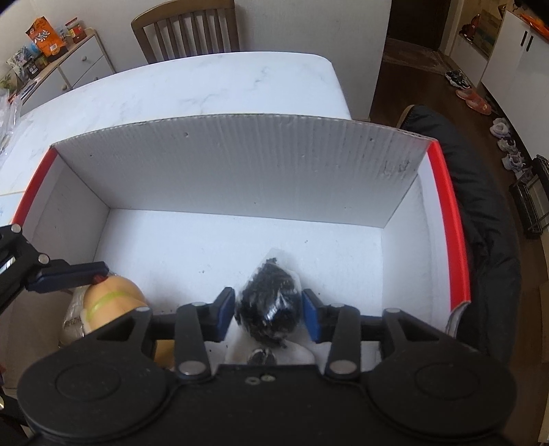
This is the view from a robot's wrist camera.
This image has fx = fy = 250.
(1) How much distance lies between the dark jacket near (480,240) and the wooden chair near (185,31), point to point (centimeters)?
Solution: 119.8 centimeters
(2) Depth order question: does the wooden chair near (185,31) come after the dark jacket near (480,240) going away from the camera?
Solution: yes
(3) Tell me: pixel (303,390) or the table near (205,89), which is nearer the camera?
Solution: pixel (303,390)
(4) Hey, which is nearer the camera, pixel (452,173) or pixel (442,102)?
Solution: pixel (452,173)
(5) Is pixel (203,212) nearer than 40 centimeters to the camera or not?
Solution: yes
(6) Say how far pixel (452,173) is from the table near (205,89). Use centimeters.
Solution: 33.6 centimeters
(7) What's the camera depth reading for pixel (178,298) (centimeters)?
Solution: 19.7 centimeters
